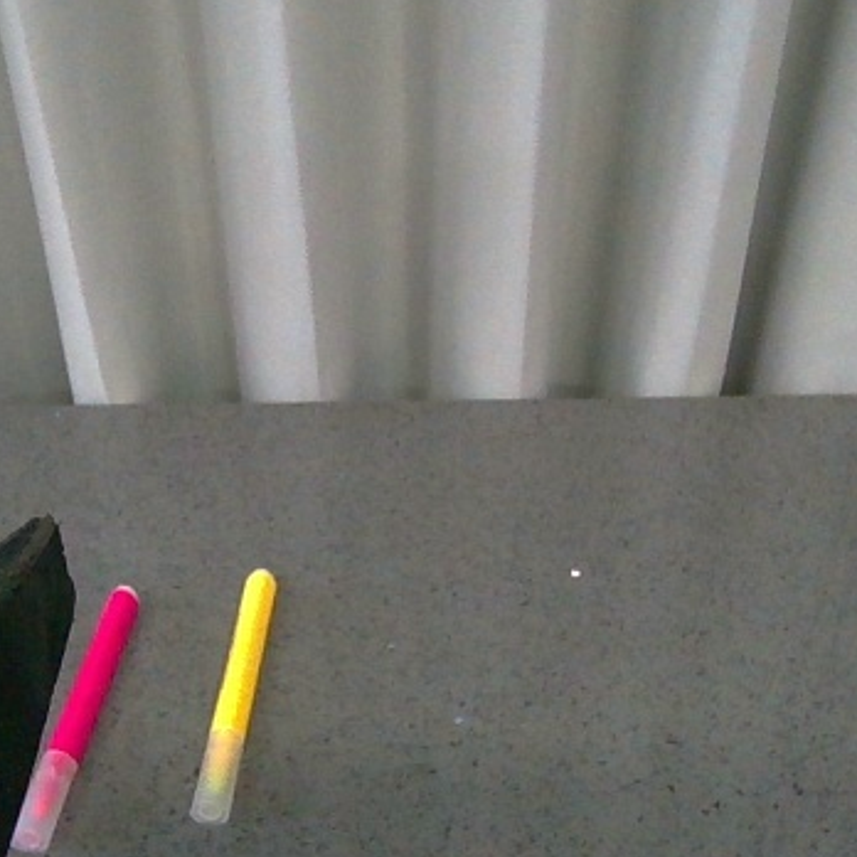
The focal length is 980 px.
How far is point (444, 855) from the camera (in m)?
0.372
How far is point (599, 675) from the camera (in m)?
0.447
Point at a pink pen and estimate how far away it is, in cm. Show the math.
Position in the image: (70, 740)
Endpoints: (24, 851), (128, 590)
Size in pixels = sqrt((128 - 24)**2 + (851 - 590)**2) = 281 px
Real size ~ 12.7 cm
Distance = focal length * real size / size in pixels = 980 * 12.7 / 281 = 44.3 cm
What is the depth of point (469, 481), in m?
0.580
